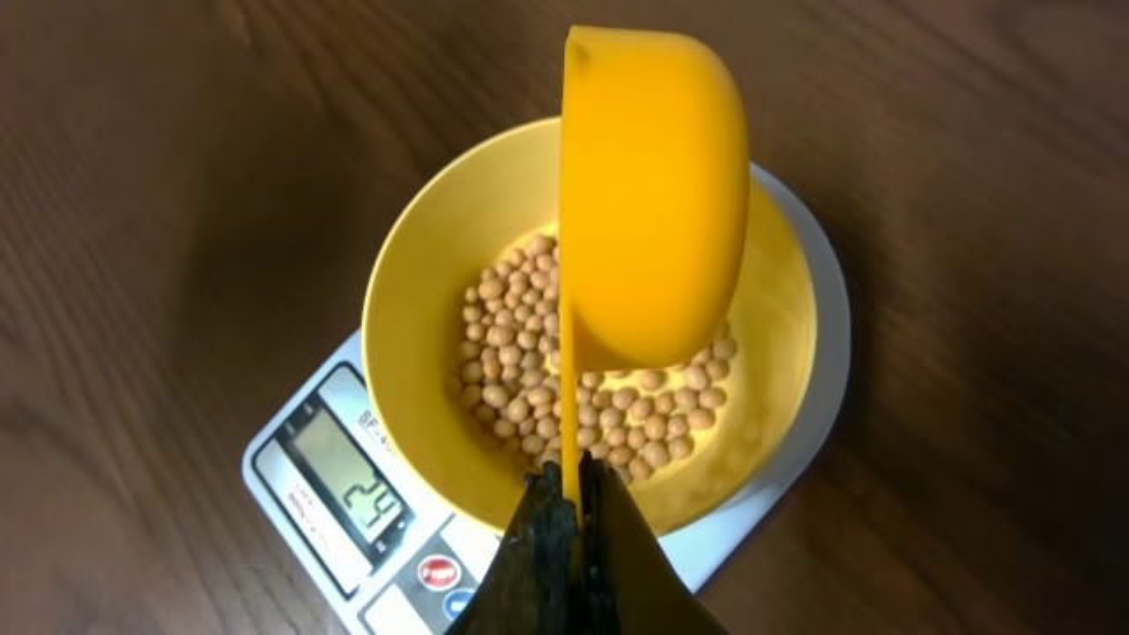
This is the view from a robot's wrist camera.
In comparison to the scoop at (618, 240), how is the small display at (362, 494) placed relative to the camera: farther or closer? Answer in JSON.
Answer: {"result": "farther"}
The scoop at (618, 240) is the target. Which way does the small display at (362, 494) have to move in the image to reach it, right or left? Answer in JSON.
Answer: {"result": "right"}
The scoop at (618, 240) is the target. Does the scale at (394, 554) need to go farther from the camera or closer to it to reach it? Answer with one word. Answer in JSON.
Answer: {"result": "closer"}
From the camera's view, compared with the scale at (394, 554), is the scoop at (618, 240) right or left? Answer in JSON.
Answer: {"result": "right"}
